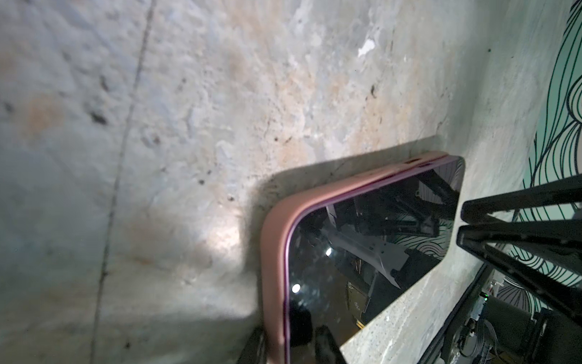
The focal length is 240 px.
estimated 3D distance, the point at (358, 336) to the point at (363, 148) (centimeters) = 11.4
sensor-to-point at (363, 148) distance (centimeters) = 11.3
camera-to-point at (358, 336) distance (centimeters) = 15.0
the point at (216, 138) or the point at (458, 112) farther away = point at (458, 112)
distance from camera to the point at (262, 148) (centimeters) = 7.8
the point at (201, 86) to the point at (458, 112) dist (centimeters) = 18.9
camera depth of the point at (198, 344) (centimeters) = 7.5
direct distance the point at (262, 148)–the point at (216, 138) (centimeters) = 1.6
